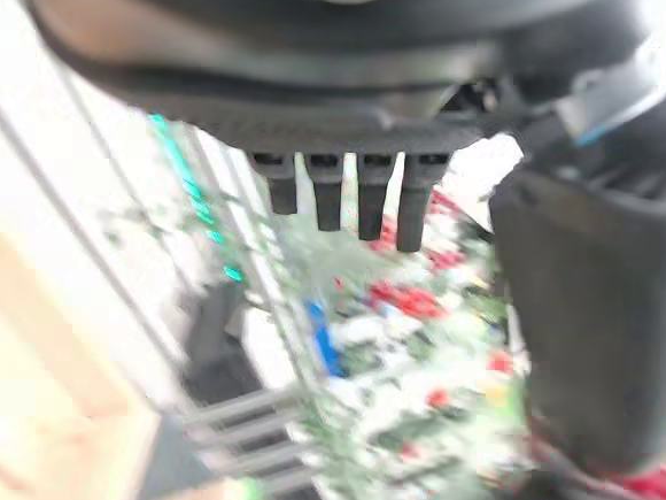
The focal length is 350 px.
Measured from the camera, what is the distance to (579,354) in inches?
2.84

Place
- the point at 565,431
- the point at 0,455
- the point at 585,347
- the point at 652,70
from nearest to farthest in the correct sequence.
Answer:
the point at 652,70 < the point at 585,347 < the point at 565,431 < the point at 0,455

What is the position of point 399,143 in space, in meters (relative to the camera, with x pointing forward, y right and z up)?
(0.076, 0.014, 0.023)

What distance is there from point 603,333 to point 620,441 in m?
0.032

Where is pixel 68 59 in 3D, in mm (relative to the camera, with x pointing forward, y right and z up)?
(52, -37, 27)

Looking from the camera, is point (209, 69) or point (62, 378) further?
point (62, 378)

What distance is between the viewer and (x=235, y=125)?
63 mm

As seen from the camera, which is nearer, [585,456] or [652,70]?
[652,70]

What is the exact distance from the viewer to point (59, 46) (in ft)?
0.163

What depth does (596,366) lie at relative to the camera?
0.070m

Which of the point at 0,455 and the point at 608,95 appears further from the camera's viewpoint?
the point at 0,455

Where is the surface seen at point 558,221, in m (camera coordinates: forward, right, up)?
(0.062, 0.040, 0.005)

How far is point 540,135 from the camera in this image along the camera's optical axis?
5.9cm

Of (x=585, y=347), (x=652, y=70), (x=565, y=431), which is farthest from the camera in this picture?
(x=565, y=431)

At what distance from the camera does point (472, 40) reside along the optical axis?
4.4cm

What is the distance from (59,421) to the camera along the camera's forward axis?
1.435 ft

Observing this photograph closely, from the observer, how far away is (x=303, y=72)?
0.162ft

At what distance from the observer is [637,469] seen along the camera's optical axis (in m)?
0.076

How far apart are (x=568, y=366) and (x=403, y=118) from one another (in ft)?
0.218

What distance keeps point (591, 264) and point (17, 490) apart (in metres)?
0.567

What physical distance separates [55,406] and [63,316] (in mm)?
131

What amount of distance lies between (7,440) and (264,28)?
0.571 metres
